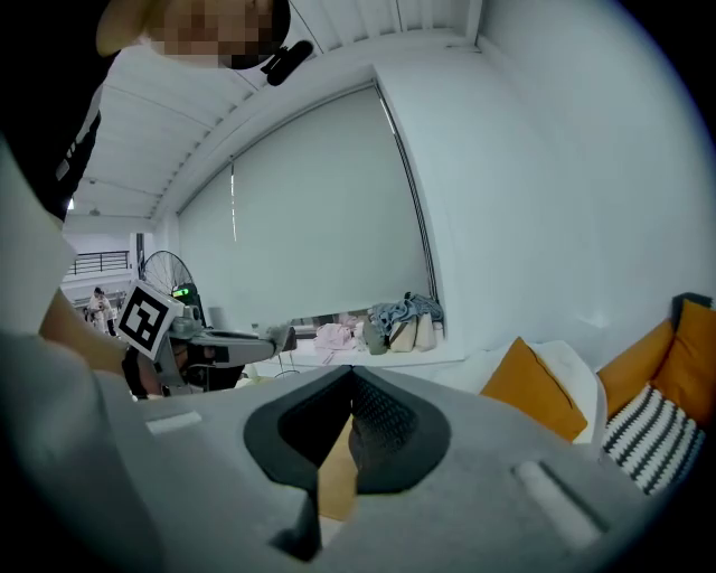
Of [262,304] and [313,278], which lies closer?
[313,278]

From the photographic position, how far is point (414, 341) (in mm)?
928

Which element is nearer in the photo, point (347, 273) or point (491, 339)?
point (491, 339)

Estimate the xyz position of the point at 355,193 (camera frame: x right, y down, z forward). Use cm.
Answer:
(-1.8, -67.9, 115.3)

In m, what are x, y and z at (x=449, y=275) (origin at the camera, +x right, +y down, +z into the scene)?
(0.483, -0.050, 0.827)

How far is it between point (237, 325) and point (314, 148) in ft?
6.321

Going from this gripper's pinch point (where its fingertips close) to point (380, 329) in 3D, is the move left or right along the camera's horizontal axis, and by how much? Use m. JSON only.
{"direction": "right", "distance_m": 0.149}

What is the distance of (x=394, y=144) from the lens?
3.406 ft

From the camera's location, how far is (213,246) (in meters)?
1.643

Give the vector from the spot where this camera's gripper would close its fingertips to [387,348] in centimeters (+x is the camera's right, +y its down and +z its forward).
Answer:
(19.1, 33.6, 88.6)

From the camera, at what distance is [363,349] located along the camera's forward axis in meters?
1.090

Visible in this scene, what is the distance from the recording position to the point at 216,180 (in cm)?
157.2

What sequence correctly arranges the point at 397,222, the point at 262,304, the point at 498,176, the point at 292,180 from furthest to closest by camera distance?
1. the point at 262,304
2. the point at 292,180
3. the point at 397,222
4. the point at 498,176

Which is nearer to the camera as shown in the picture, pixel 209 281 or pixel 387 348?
pixel 387 348

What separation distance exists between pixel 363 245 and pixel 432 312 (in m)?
0.644

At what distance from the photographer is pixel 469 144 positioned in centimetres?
71.1

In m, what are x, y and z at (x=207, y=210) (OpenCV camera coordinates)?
(-1.948, -0.966, 1.660)

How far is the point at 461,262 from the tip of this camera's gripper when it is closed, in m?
0.906

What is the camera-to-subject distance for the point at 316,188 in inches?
48.26

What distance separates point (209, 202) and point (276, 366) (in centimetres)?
218.8

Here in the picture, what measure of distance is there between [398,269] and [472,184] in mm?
691

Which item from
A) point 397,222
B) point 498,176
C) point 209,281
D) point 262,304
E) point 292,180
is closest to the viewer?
point 498,176

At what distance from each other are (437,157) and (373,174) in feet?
1.588

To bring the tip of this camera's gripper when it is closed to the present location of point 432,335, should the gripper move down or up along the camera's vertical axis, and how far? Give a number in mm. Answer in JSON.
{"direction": "down", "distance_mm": 224}

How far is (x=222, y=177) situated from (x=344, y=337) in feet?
7.777

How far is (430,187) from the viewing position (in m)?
0.810

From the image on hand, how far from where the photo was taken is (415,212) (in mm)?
1063
